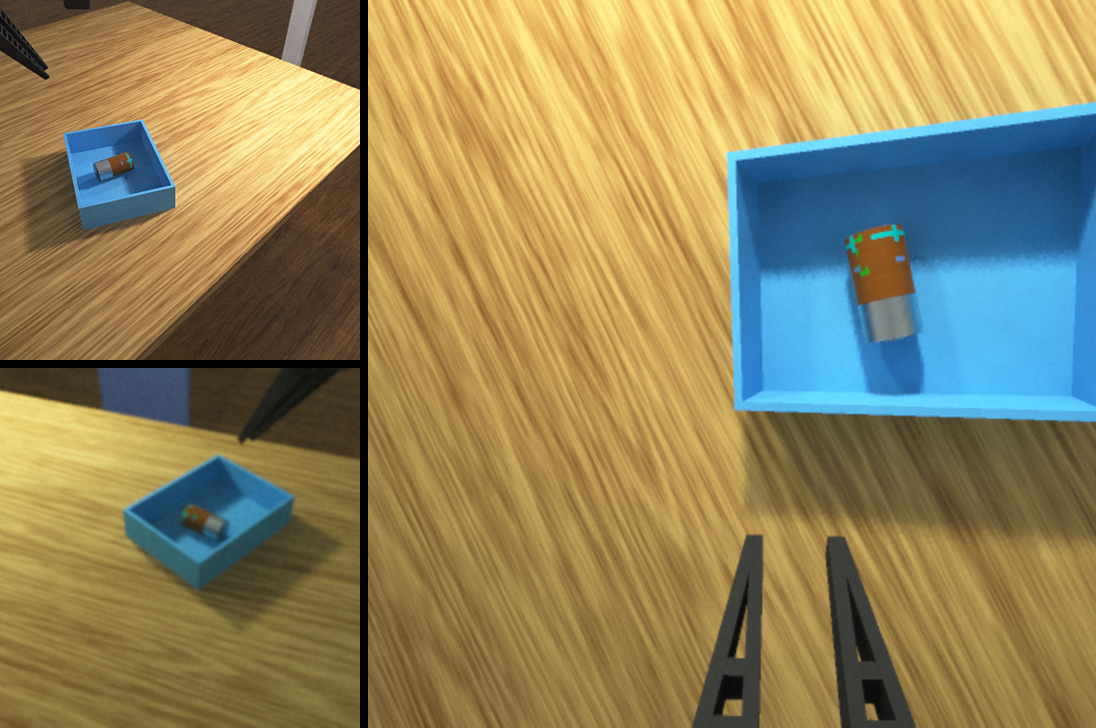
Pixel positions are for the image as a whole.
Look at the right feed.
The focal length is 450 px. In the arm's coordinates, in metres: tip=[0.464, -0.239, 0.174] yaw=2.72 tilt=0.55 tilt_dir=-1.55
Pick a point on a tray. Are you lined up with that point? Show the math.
Tray: pixel (976, 260)
Going straight down, the gripper lands at: (856, 401)
Error right in the picture ~ 0.065 m
Error up in the picture ~ 0.087 m
Picture right, in the arm's axes = (cos(yaw), sin(yaw)) = (cos(2.72), sin(2.72)) = (-0.912, 0.409)
Picture up, in the arm's axes = (-sin(yaw), cos(yaw)) = (-0.409, -0.912)
Move = error right * picture right + error up * picture up = 0.065 * (-0.912, 0.409) + 0.087 * (-0.409, -0.912) = (-0.095, -0.053) m
New position = tip + move = (0.464, -0.239) + (-0.095, -0.053) = (0.369, -0.292) m
Distance to move = sqrt((-0.095)**2 + (-0.053)**2) = 0.109 m
Lined up (within 0.02 m)? 0.109 >= 0.02, so no
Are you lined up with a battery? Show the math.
Battery: pixel (884, 284)
Going straight down, the gripper lands at: (856, 401)
Error right in the picture ~ 0.015 m
Error up in the picture ~ 0.071 m
Picture right, in the arm's axes = (cos(yaw), sin(yaw)) = (cos(2.72), sin(2.72)) = (-0.912, 0.409)
Picture up, in the arm's axes = (-sin(yaw), cos(yaw)) = (-0.409, -0.912)
Move = error right * picture right + error up * picture up = 0.015 * (-0.912, 0.409) + 0.071 * (-0.409, -0.912) = (-0.043, -0.059) m
New position = tip + move = (0.464, -0.239) + (-0.043, -0.059) = (0.421, -0.298) m
Distance to move = sqrt((-0.043)**2 + (-0.059)**2) = 0.073 m
Lined up (within 0.02 m)? 0.073 >= 0.02, so no
